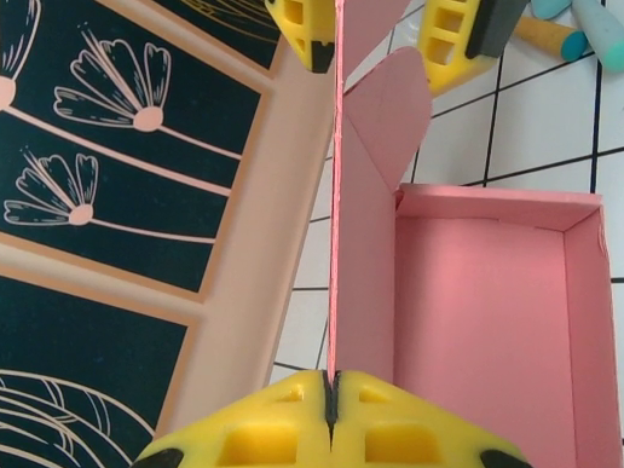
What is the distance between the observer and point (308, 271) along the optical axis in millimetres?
640

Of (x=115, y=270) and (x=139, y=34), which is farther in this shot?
(x=139, y=34)

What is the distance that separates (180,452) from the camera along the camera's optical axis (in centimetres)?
6.5

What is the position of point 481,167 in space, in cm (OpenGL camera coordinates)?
(16.2, 6.3, -44.9)

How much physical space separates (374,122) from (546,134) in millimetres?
291

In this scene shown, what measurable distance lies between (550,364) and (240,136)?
0.53 meters

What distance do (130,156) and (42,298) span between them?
0.634ft

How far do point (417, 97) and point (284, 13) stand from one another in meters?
0.07

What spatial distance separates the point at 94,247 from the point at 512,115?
478 millimetres

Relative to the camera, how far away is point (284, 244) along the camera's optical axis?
27.81 inches

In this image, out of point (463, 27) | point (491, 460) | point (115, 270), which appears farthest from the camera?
point (115, 270)

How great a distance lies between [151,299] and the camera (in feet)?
1.96

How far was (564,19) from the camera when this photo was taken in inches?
16.50

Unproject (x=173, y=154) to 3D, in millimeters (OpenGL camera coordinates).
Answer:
(-182, 105, -631)

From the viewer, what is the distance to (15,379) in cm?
51.3

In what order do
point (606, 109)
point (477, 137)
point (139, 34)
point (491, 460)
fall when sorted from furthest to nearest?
point (139, 34) → point (477, 137) → point (606, 109) → point (491, 460)

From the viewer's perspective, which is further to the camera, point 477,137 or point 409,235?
point 477,137

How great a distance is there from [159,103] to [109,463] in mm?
440

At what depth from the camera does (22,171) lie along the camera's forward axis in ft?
1.76

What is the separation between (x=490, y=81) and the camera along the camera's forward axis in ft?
1.57

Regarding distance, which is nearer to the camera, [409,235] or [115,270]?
[409,235]

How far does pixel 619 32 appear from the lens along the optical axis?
345mm

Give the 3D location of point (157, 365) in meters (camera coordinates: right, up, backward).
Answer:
(-0.188, -0.161, -0.592)
